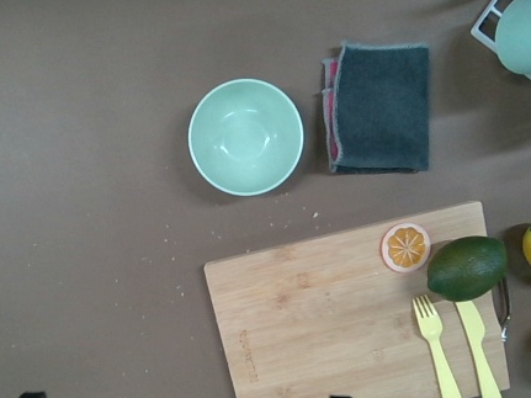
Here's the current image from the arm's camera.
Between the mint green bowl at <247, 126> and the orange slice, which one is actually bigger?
The mint green bowl
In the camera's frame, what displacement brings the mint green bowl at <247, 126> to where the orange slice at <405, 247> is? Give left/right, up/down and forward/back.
Right: 18.3 cm, down: 13.5 cm, forward: 1.5 cm
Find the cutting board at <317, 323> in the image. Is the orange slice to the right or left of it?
Right
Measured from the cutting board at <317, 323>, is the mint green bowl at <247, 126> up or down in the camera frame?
Up
